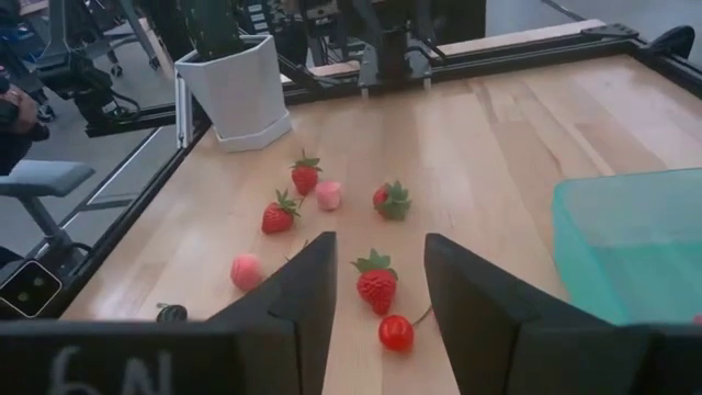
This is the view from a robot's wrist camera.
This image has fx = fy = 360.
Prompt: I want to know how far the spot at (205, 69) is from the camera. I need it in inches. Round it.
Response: 19 in.

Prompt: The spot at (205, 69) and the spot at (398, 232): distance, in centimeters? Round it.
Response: 34 cm.

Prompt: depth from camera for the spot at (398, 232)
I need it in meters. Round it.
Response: 0.36 m.

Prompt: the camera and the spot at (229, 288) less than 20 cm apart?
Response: No.

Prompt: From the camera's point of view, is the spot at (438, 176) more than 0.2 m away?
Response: Yes.

